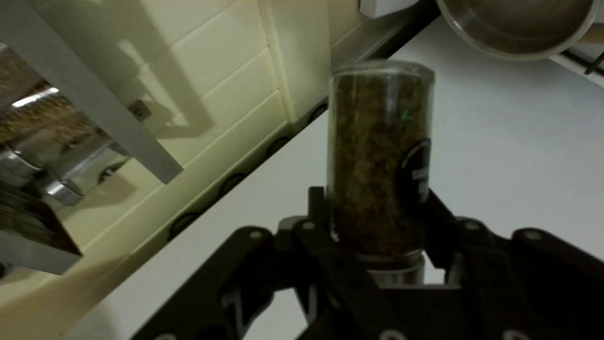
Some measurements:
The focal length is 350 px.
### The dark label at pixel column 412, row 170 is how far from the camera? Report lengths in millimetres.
About 136 millimetres

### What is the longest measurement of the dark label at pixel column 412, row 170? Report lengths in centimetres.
About 2.4 centimetres

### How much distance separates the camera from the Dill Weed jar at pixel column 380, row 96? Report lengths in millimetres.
About 131 millimetres

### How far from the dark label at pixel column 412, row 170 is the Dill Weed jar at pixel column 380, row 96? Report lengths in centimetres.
About 3.2 centimetres

